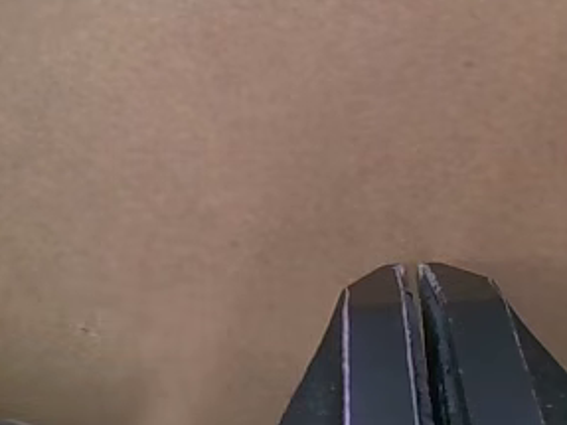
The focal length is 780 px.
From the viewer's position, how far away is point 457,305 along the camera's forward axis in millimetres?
85

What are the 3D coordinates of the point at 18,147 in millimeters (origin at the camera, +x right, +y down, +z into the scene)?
(-34, -8, 104)

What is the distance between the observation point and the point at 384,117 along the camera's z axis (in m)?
0.10

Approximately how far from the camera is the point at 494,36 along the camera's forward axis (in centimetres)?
9.3

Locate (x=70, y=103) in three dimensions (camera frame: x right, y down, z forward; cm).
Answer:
(-2.7, -1.4, 10.1)

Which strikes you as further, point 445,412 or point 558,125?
point 558,125

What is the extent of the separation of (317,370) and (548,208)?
4.0 centimetres

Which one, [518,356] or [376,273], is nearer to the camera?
[518,356]

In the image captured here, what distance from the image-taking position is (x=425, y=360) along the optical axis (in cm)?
7.8

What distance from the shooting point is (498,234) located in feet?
0.33

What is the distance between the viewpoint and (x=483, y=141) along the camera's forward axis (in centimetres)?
9.7

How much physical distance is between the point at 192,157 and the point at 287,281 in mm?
21

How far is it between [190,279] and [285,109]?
26mm

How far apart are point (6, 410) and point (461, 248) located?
2.74 inches

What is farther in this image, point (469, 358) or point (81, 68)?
point (81, 68)

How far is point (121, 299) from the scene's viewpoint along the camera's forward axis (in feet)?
0.36

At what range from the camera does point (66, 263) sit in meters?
0.11

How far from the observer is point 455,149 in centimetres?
9.8

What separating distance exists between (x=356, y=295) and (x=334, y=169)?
0.02 metres

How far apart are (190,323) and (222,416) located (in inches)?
0.57

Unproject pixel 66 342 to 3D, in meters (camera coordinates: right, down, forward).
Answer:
(-0.030, 0.018, 0.112)
